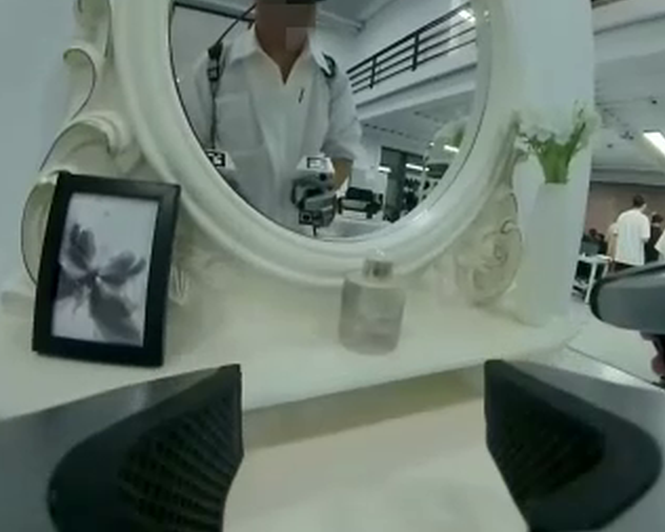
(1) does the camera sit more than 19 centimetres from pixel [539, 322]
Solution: yes
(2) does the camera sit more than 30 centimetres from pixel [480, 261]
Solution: yes
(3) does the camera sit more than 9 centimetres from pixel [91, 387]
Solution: yes
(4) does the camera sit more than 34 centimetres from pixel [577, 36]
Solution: yes
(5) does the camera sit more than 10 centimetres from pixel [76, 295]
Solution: yes
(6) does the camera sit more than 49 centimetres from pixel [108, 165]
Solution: no
